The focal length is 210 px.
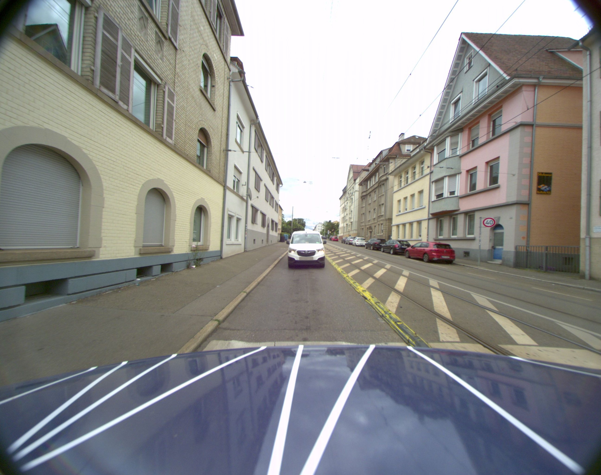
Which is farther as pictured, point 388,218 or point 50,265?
point 388,218

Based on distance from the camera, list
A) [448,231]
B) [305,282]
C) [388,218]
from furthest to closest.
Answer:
[388,218] > [448,231] > [305,282]

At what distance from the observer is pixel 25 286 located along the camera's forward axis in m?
3.29

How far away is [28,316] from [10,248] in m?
1.11

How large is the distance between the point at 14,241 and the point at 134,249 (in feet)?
7.02

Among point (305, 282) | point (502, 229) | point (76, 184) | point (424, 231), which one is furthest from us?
point (424, 231)

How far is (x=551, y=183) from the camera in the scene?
12.2 metres

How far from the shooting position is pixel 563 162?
39.9 ft

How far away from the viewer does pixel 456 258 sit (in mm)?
13645

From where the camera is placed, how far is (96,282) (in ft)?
14.5

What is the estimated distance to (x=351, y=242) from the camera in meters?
39.3

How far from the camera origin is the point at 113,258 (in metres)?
4.84

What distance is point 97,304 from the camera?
4393 millimetres

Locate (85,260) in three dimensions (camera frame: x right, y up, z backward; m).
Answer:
(-4.27, -0.40, -4.17)

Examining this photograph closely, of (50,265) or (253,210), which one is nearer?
(50,265)

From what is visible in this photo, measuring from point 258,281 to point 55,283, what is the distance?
466 cm

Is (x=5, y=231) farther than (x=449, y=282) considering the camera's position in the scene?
No

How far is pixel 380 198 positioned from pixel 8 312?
37.2 m

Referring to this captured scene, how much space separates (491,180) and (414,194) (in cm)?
964

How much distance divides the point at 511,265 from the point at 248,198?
1694cm

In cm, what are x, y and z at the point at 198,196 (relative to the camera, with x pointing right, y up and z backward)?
(-416, 174, -848)

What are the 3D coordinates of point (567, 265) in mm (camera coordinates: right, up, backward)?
(15434, -1476, -12258)

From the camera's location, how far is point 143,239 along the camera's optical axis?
599 cm
